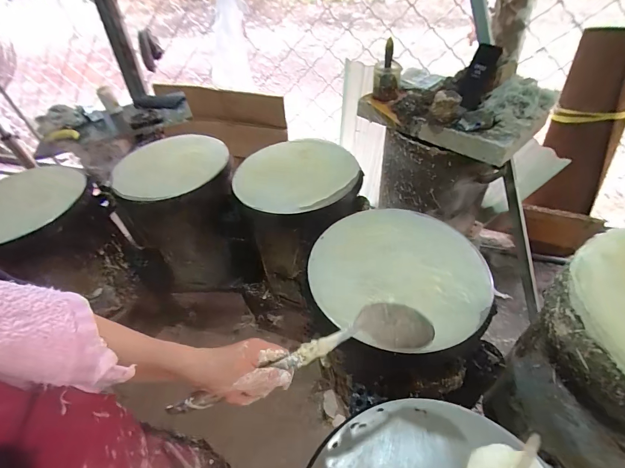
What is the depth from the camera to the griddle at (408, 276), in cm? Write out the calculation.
Opposite edges: (308, 281), (493, 281)
Physical span parallel to the image plane ≈ 41.6 cm
Apparent span = 493 - 308 = 185 px
Focal length ≈ 320 px
Depth = focal length × physical span / apparent span = 320 × 41.6 / 185 = 72.0 cm
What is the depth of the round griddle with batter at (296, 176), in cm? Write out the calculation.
Opposite edges: (231, 187), (359, 164)
Physical span parallel to the image plane ≈ 40.5 cm
Apparent span = √((359 - 231)² + (187 - 164)²) = 130 px
Depth = focal length × physical span / apparent span = 320 × 40.5 / 130 = 99.7 cm
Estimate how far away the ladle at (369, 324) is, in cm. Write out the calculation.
Opposite edges: (166, 410), (435, 334)
Physical span parallel to the image plane ≈ 35.4 cm
Apparent span = √((435 - 166)² + (410 - 334)²) = 280 px
Depth = focal length × physical span / apparent span = 320 × 35.4 / 280 = 40.5 cm
